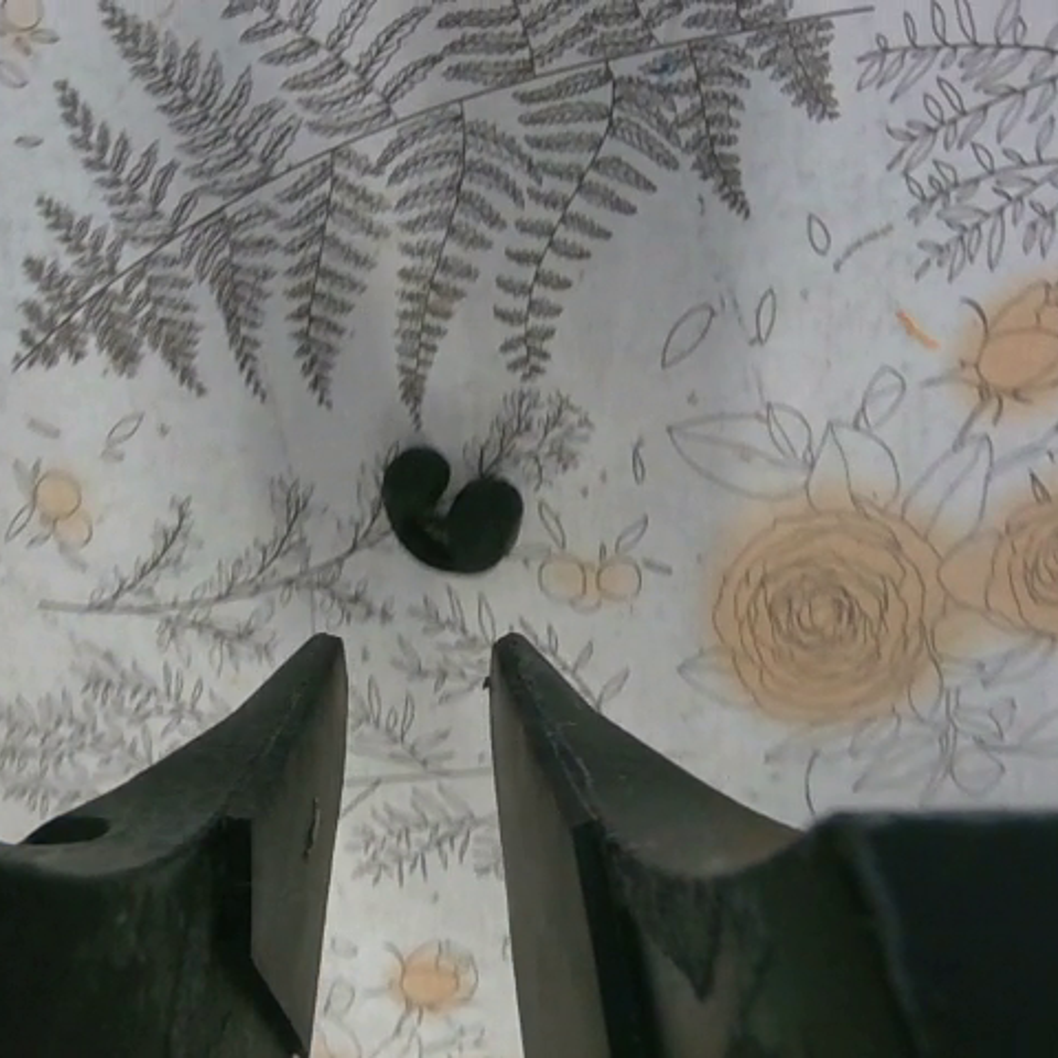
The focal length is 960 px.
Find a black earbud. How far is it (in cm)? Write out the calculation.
Location: (461, 541)
Edges: (383, 488), (515, 544)
Size in pixels = √((515 - 383)² + (544 - 488)²) = 143 px
Physical size ≈ 2.7 cm
Distance = focal length × physical size / size in pixels = 960 × 2.7 / 143 = 18.1 cm
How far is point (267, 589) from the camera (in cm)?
19.5
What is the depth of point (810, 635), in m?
0.18
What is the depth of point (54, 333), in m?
0.19
